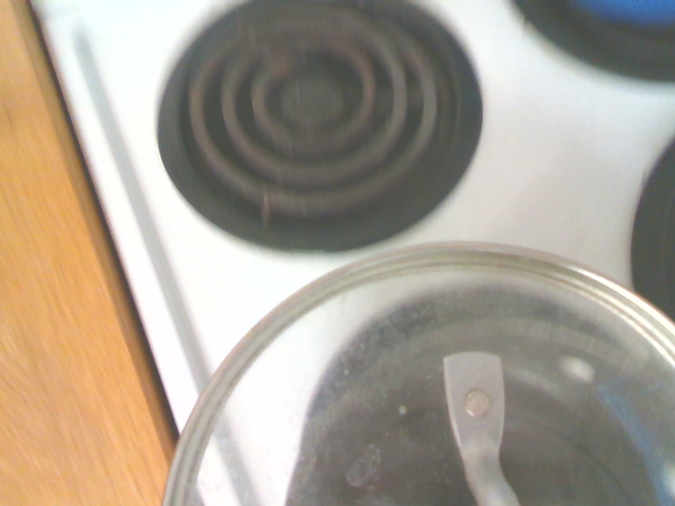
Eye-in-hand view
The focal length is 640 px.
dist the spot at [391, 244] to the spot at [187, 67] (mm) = 154
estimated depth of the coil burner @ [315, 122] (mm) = 353
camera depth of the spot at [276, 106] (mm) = 358
